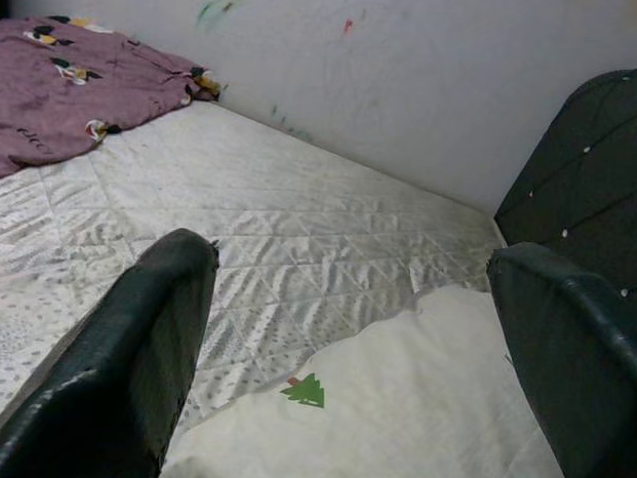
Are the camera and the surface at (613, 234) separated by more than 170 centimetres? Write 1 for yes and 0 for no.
0
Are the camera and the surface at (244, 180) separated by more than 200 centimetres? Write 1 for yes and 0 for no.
0
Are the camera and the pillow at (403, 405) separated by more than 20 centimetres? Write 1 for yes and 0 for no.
1
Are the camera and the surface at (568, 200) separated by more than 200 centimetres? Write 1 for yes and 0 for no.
0
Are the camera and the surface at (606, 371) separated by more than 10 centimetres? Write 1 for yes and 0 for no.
0
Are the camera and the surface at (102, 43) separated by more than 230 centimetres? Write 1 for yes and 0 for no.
0
